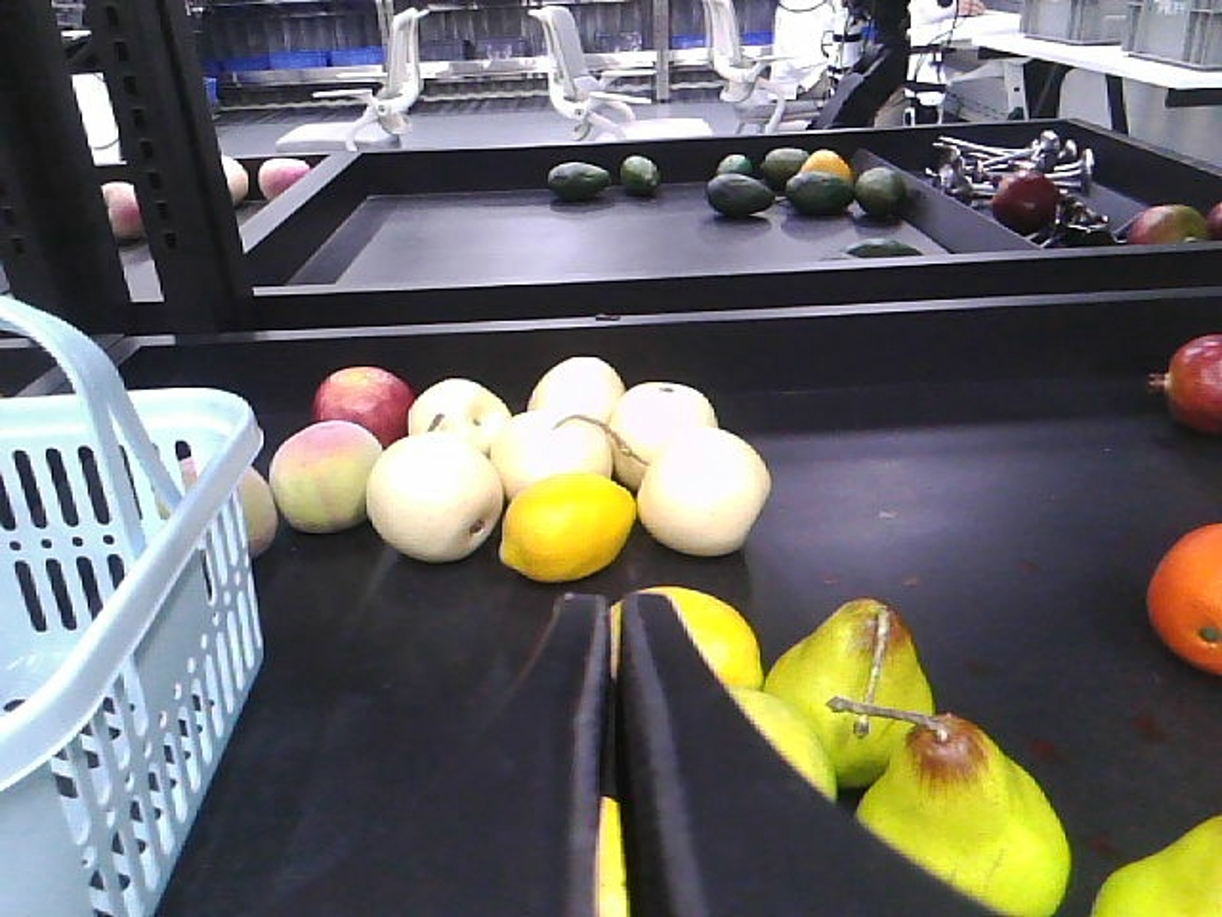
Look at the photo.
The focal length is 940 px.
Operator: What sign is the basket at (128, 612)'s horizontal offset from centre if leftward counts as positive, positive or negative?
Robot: positive
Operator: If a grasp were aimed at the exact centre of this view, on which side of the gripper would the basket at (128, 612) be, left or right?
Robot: left
